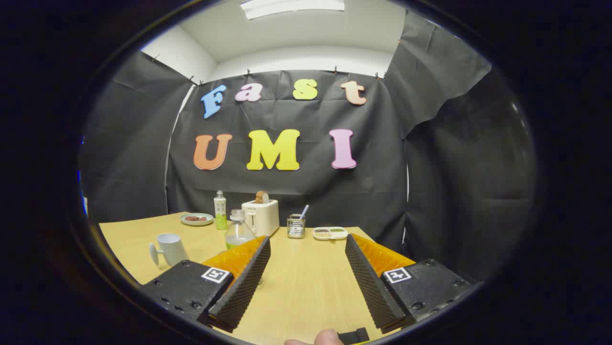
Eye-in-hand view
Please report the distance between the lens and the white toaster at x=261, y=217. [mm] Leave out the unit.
606

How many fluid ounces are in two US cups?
Two US cups equal 16 US fluid ounces.

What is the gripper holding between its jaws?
Nothing

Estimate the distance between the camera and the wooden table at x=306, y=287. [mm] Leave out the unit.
258

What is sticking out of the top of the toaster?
A slice of bread

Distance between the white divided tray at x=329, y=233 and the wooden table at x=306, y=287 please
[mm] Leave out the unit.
364

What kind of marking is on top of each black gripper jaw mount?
A black and white square marker

